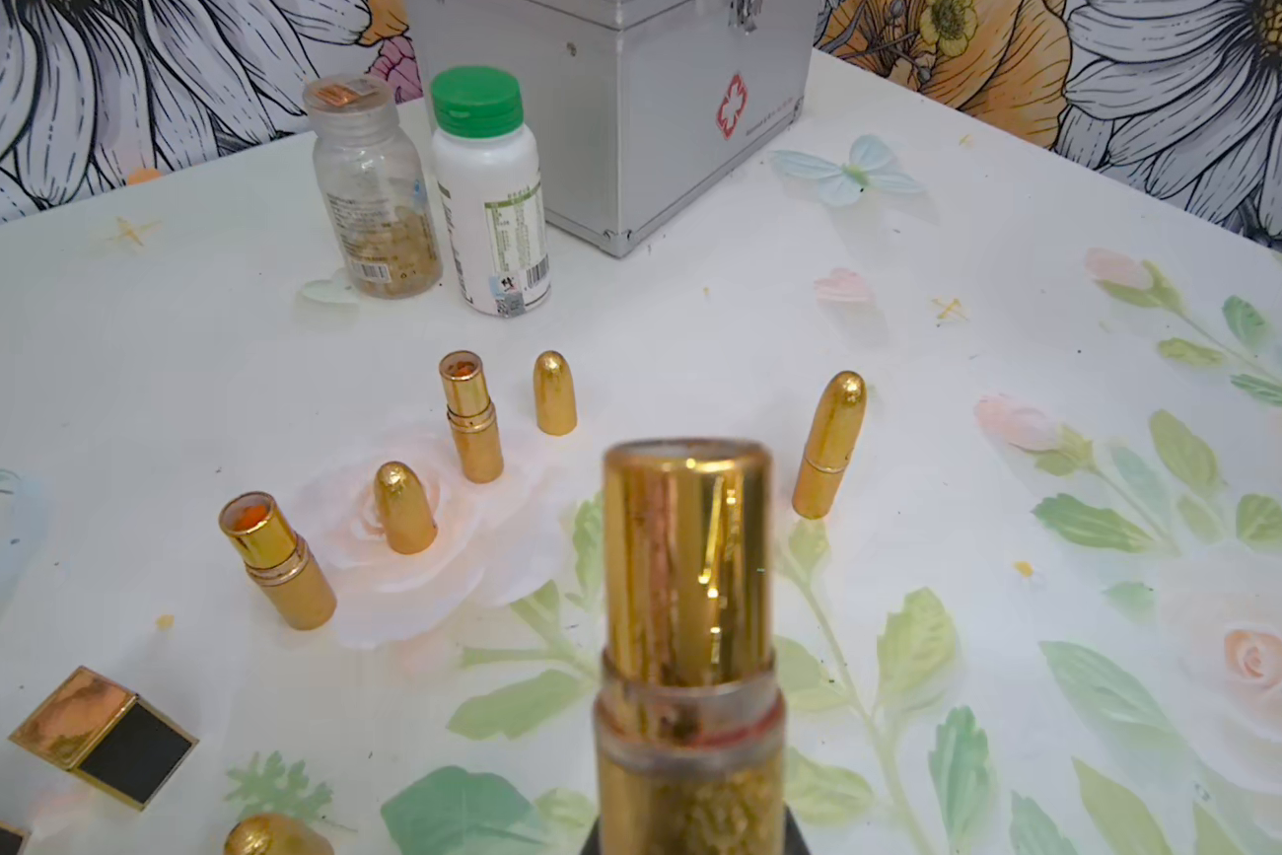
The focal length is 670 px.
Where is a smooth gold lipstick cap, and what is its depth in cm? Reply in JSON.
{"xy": [399, 492], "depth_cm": 25.9}
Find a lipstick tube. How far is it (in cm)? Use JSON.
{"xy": [275, 553], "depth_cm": 22.5}
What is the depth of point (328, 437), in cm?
31.5
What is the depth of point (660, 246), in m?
0.431
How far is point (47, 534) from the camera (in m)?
0.273
